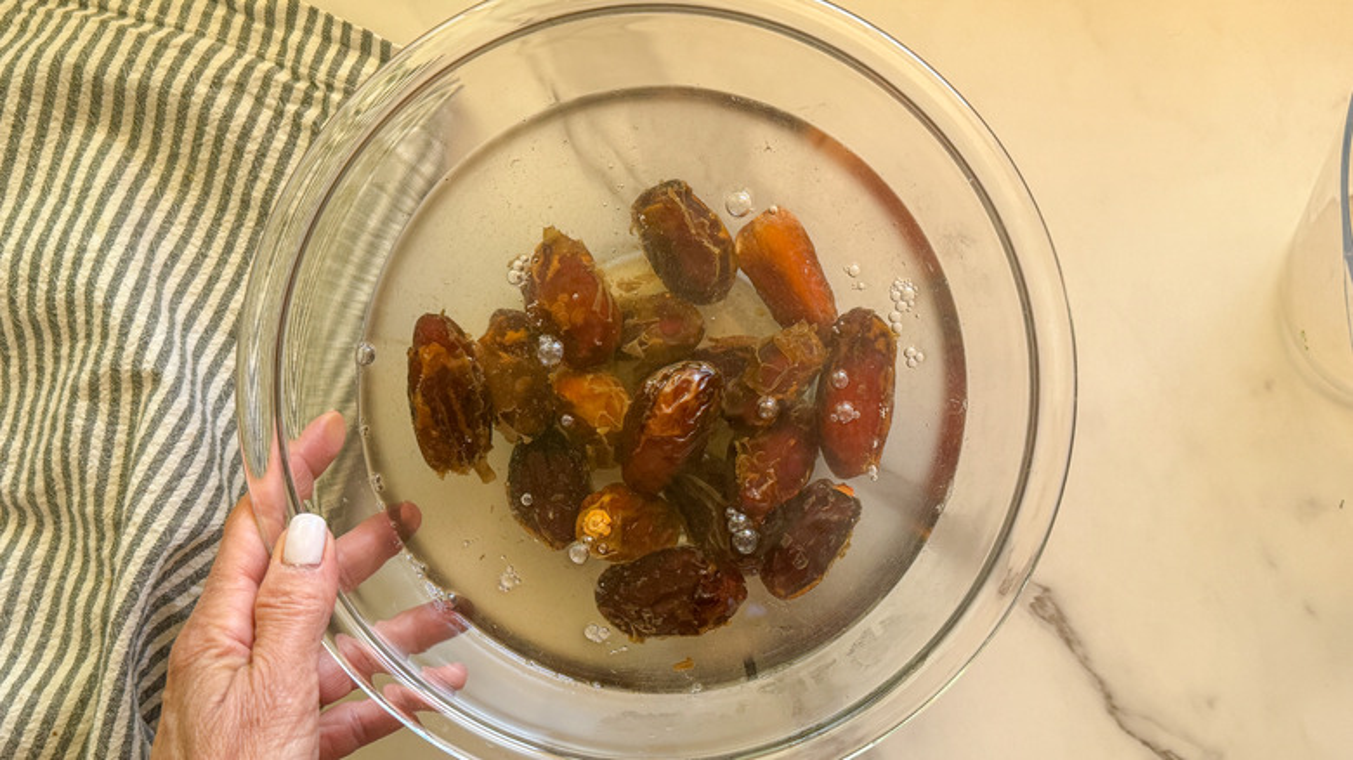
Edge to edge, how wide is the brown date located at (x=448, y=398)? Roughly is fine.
21 millimetres
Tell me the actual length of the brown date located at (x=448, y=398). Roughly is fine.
44 millimetres
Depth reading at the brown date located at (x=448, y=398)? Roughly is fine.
452 millimetres
